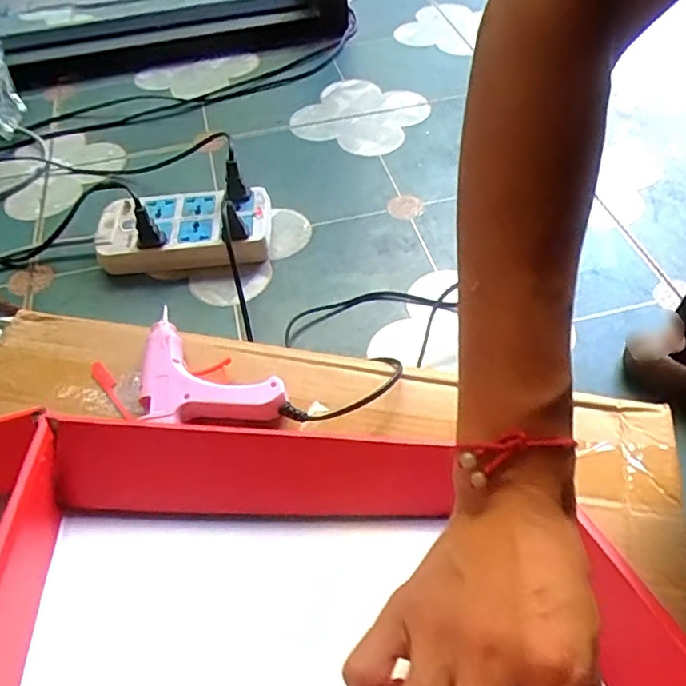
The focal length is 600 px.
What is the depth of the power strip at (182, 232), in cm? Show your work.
Opposite edges: (94, 242), (271, 226)
Actual size ≈ 18.6 cm
Size in pixels = √((271 - 94)² + (242 - 226)²) = 178 px
Depth = focal length × actual size / size in pixels = 600 × 18.6 / 178 = 62.7 cm
